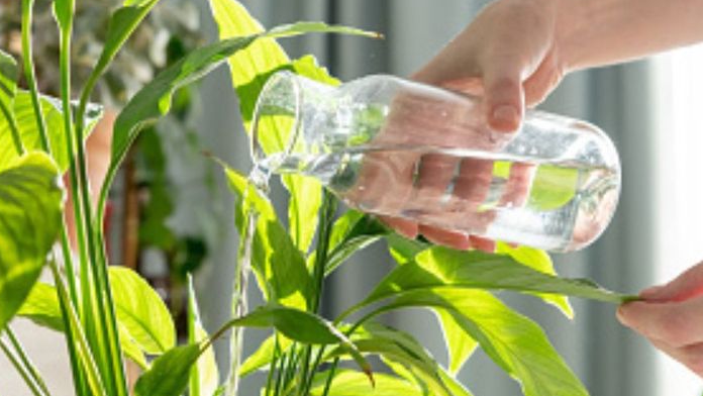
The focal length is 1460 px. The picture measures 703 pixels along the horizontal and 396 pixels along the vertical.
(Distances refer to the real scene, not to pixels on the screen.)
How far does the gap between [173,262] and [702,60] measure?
0.97 metres

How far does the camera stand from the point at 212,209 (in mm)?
2540

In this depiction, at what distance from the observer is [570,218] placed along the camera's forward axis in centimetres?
109

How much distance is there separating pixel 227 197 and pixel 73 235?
0.42 meters

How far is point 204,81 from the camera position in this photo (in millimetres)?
2617

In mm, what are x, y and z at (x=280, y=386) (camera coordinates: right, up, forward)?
(-45, -119, 919)

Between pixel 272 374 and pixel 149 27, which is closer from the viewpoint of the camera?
pixel 272 374

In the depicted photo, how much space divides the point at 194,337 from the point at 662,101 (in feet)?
5.45

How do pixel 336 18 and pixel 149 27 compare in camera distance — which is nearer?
pixel 149 27

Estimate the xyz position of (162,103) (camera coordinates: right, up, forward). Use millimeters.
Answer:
(-113, 56, 865)

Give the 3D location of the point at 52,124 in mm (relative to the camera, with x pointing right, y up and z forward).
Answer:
(-198, 49, 961)

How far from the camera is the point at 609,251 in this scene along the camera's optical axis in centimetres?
243

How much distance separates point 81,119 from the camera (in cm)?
85

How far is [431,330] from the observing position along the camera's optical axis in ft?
8.01

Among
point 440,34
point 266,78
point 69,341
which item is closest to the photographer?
point 69,341

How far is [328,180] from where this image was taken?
3.23 ft

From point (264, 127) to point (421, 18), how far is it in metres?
1.62

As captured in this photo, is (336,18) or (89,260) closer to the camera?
(89,260)

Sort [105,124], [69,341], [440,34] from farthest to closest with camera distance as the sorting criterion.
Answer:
[440,34] > [105,124] > [69,341]

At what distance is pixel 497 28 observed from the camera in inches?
43.8

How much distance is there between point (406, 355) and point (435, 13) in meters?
1.78

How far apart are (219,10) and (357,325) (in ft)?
1.08

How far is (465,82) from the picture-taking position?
1116 mm
